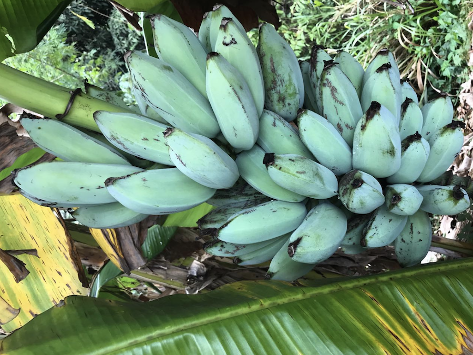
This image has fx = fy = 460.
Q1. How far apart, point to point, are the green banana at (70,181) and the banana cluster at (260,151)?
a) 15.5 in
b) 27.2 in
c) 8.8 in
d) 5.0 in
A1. c

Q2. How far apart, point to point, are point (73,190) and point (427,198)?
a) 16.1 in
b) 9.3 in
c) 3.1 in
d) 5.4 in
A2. a

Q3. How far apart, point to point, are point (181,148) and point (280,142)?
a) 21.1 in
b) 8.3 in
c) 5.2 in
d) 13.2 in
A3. c

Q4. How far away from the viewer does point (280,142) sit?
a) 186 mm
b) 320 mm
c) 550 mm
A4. c

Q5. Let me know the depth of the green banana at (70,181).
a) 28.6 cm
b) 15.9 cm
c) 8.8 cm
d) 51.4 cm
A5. d

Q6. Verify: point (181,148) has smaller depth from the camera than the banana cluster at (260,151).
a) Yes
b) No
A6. a

